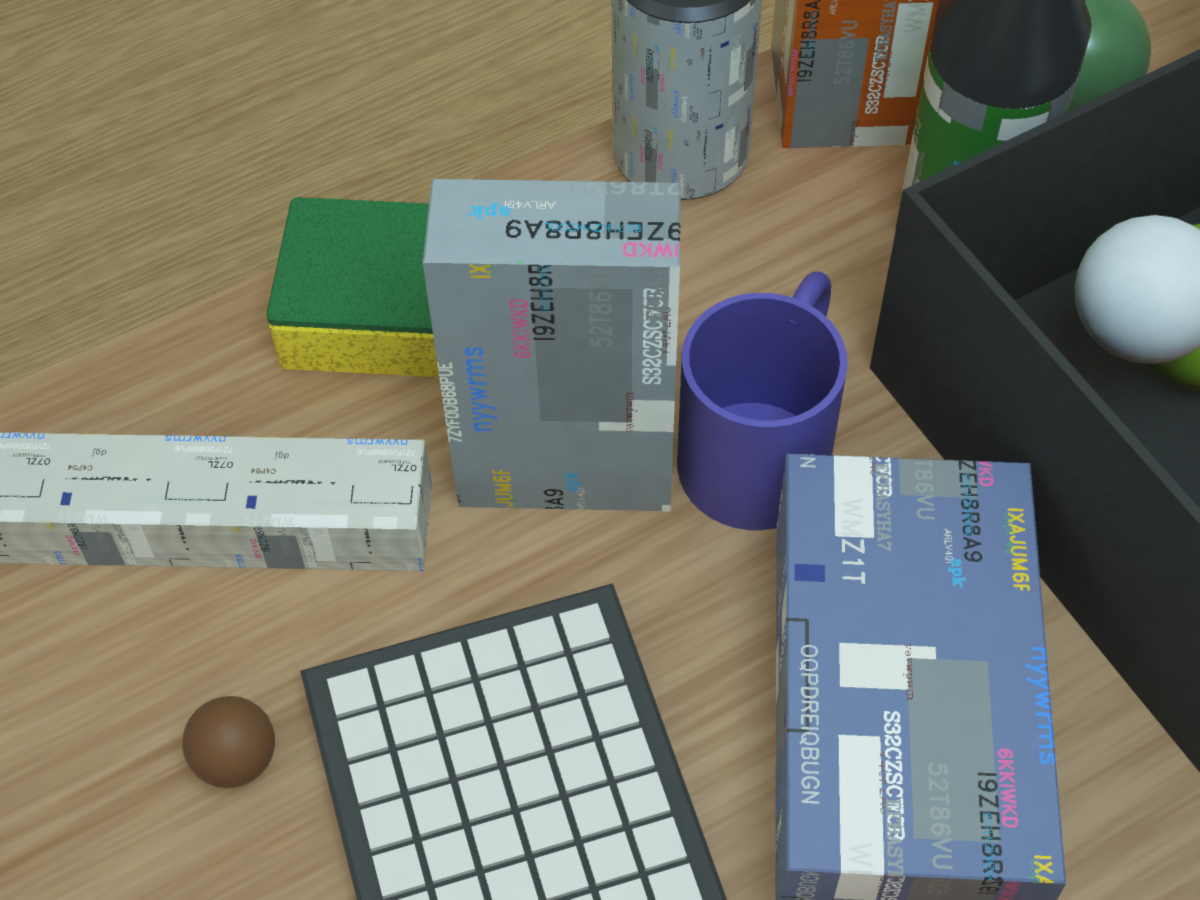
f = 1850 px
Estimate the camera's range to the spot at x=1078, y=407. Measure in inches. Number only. 26.7
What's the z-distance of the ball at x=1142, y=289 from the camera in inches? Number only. 28.2
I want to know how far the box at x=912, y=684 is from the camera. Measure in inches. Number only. 26.6
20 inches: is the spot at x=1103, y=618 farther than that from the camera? Yes
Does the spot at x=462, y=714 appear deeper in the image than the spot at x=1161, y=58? No
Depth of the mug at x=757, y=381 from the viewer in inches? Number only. 31.4
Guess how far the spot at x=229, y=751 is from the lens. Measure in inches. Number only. 27.4
